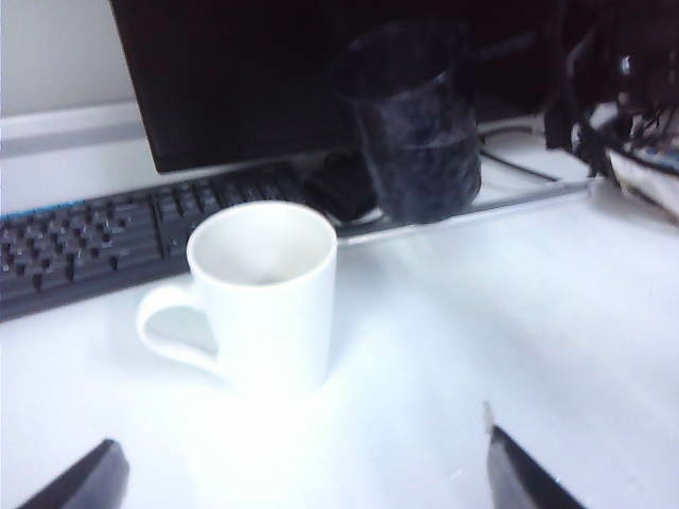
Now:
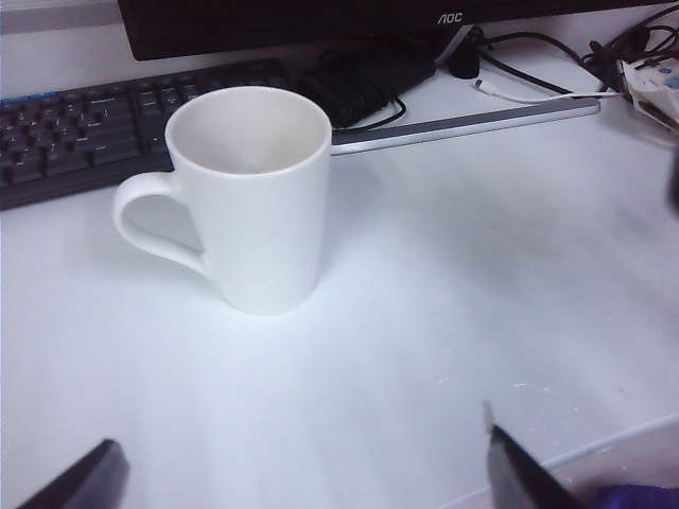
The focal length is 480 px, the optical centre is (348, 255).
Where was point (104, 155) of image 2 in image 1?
[127, 259]
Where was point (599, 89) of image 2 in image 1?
[589, 175]
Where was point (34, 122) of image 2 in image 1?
[63, 230]
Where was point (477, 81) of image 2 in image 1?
hidden
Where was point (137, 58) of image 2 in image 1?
[159, 170]
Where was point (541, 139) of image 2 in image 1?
[536, 226]
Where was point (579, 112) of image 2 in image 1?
[570, 198]
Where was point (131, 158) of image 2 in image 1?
[151, 261]
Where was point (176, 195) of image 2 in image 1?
[195, 305]
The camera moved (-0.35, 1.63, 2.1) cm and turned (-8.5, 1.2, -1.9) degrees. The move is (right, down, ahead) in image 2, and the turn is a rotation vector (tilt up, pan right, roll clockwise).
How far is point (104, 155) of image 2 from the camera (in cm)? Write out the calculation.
Match in image 1: (127, 259)
Lens distortion: small
Without the rotation = (127, 259) rotated by (8.5, -1.2, 1.9) degrees = (113, 179)
Parallax in y = 179 − 155 = 24 px
Pixels from centre = 179 − 255 = -76 px
Depth = (focal length × move down − pixels from centre × move ahead) ÷ parallax = (480 × 1.63 − (-76) × 2.1) ÷ 24 = (782.4 − (-159.6)) ÷ 24 = 942 ÷ 24 = 39.2 cm
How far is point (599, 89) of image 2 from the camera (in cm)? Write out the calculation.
Match in image 1: (589, 175)
Lens distortion: small
Without the rotation = (589, 175) rotated by (8.5, -1.2, 1.9) degrees = (589, 109)
Parallax in y = 109 − 89 = 20 px
Pixels from centre = 109 − 255 = -146 px
Depth = (focal length × move down − pixels from centre × move ahead) ÷ parallax = (480 × 1.63 − (-146) × 2.1) ÷ 20 = (782.4 − (-306.6)) ÷ 20 = 1089 ÷ 20 = 54.5 cm
